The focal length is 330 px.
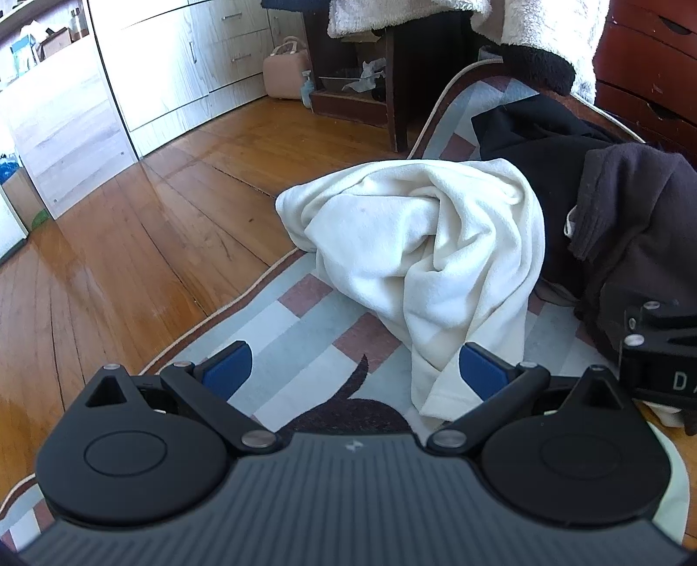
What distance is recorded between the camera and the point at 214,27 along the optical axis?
952mm

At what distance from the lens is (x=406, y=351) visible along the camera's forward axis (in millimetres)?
397

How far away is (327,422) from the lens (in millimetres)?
341

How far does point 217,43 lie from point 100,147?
0.639 m

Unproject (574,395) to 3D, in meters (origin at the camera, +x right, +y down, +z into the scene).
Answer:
(0.060, 0.030, 0.070)

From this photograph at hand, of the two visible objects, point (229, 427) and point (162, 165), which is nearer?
point (229, 427)

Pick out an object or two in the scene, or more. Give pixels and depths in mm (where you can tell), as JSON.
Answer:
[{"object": "crumpled cream garment", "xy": [418, 257], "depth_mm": 358}, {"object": "dark wooden stand", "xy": [350, 109]}, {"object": "black garment", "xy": [532, 144], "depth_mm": 370}, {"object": "patterned rug", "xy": [305, 331], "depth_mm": 425}]

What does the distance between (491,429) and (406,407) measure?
306 mm

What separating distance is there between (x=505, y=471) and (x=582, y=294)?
0.415 m

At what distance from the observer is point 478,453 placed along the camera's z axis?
62 millimetres

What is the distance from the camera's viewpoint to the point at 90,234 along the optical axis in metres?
0.687

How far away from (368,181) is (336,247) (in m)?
0.092

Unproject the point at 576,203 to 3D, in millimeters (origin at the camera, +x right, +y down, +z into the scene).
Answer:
(273, -100, 325)

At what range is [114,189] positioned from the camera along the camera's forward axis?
0.871 meters

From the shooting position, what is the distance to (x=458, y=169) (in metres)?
0.334

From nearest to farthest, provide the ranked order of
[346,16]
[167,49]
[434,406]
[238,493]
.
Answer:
[238,493] → [434,406] → [346,16] → [167,49]

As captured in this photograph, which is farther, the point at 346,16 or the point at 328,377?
the point at 346,16

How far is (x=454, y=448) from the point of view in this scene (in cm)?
6.0
